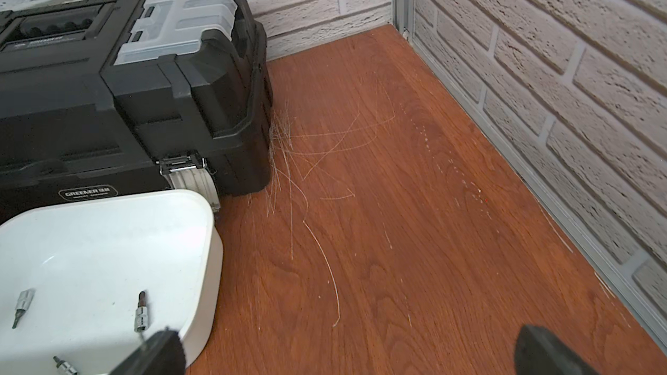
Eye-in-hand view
left or right of the gripper, the black toolbox @ (x=113, y=95)?
left
How far must the arm move sideways so the gripper is aligned with the white storage box @ (x=92, y=251)?
29.5 centimeters to the left
The white storage box @ (x=92, y=251) — how far ahead of the fingertips along the approach axis?
24.4 centimeters
How far does the hand need to go straight ahead to be even with the black toolbox @ (x=113, y=95)?
23.9 centimeters
